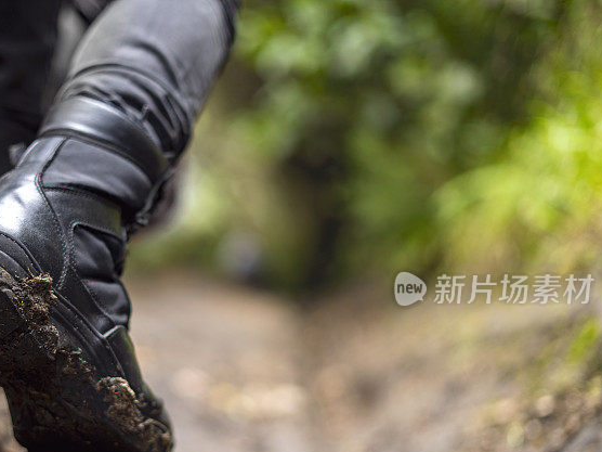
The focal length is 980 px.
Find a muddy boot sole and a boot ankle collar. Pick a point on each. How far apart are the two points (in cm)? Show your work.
Muddy boot sole: pixel (36, 360), depth: about 73.9 cm
Boot ankle collar: pixel (107, 132), depth: about 80.9 cm
Gap in the image plane: about 18.9 cm
Depth gap = 80.9 - 73.9 = 7.0 cm
Total distance = sqrt(gap in the image plane^2 + depth gap^2) = sqrt(18.9^2 + 7.0^2) = 20.2 cm
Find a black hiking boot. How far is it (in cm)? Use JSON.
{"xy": [56, 291], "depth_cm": 75.2}
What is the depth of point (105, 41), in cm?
85.6
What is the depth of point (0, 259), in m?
0.717
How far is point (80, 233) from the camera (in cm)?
78.3
